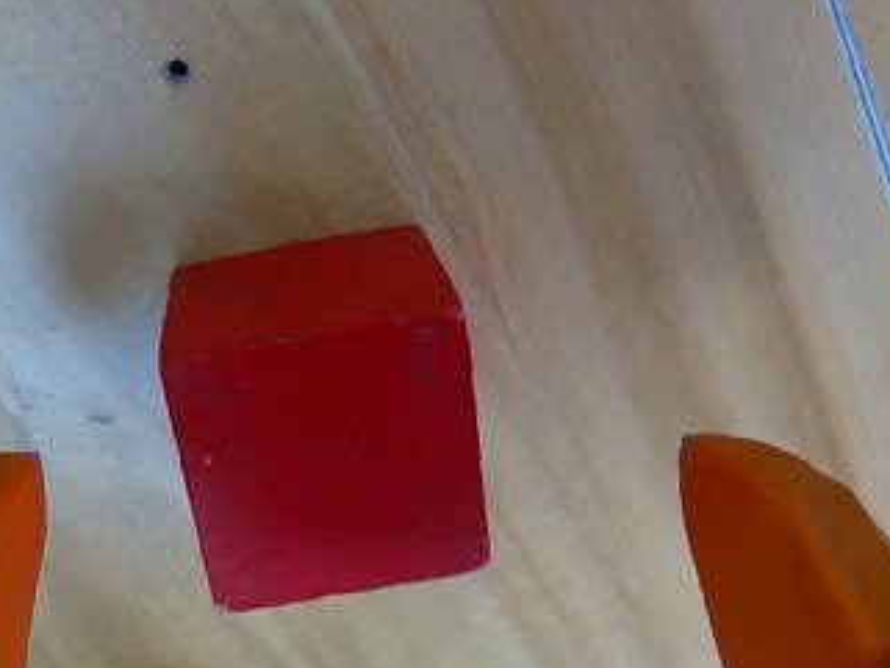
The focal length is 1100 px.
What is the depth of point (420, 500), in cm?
14.8
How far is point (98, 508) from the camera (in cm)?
19.3
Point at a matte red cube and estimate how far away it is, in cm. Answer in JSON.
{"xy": [314, 358], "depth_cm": 13.8}
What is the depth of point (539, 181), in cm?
17.1
